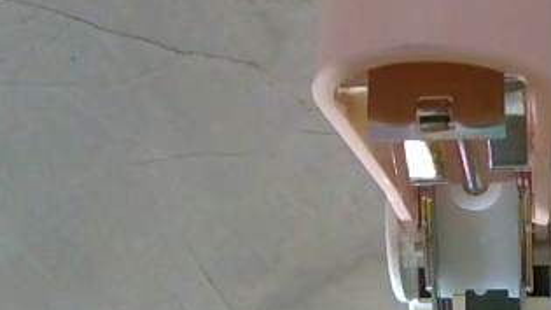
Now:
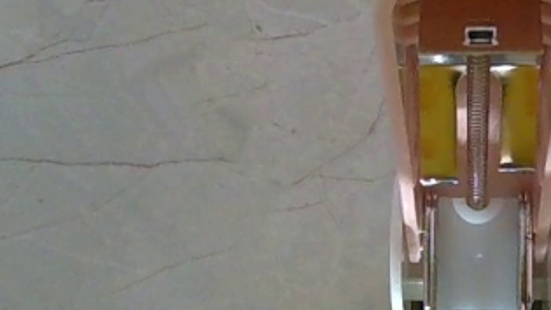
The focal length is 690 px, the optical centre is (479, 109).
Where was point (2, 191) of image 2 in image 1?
[38, 39]
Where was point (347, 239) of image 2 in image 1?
[360, 175]
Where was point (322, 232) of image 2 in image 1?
[337, 162]
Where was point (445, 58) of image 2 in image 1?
moved
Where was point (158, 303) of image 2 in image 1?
[171, 186]
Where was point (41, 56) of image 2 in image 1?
out of view
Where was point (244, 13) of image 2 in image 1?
out of view
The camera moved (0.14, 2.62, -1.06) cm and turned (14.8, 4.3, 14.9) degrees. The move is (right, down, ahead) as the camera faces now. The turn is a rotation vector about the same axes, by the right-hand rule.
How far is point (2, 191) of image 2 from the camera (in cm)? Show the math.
In image 1: (38, 39)
Lens distortion: too large to triangulate
Depth by eye ≈ 12.9 cm
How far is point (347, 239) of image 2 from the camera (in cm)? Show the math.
In image 1: (360, 175)
Lens distortion: small
With the camera's turn undone = (360, 175) rotated by (-14.8, -4.3, -14.9) degrees = (344, 403)
Parallax in y = 403 − 239 = 164 px
Pixels from centre = 403 − 109 = 294 px
Depth = (focal length × move down − pixels from centre × move ahead) ÷ parallax = (690 × 2.62 − 294 × (-1.06)) ÷ 164 = (1807.8 − (-311.64)) ÷ 164 = 2119.44 ÷ 164 = 12.9 cm
